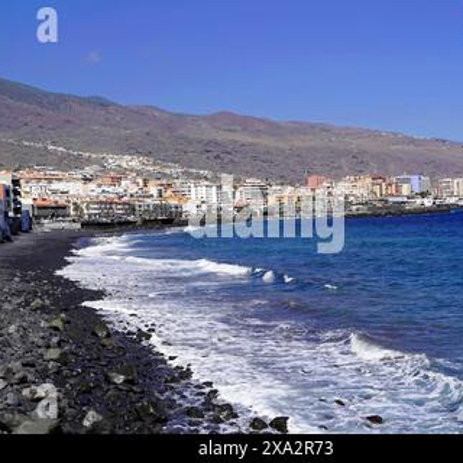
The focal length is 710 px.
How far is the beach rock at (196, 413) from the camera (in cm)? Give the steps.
Edges: (185, 411), (204, 413)
Actual size ≈ 27.7 cm
Apparent size = √((204 - 185)² + (413 - 411)²) = 19 px
Depth = focal length × actual size / apparent size = 710 × 27.7 / 19 = 1035.1 cm
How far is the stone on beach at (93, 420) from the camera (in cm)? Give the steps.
Edges: (97, 412), (86, 428)
Actual size ≈ 24.9 cm
Apparent size = √((97 - 86)² + (428 - 412)²) = 19 px
Depth = focal length × actual size / apparent size = 710 × 24.9 / 19 = 930.5 cm
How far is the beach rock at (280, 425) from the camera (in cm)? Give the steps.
Edges: (268, 424), (287, 424)
Actual size ≈ 26.0 cm
Apparent size = 287 - 268 = 19 px
Depth = focal length × actual size / apparent size = 710 × 26.0 / 19 = 971.6 cm
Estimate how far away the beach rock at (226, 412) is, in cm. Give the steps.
Edges: (214, 412), (236, 412)
Actual size ≈ 31.0 cm
Apparent size = 236 - 214 = 22 px
Depth = focal length × actual size / apparent size = 710 × 31.0 / 22 = 1000.5 cm
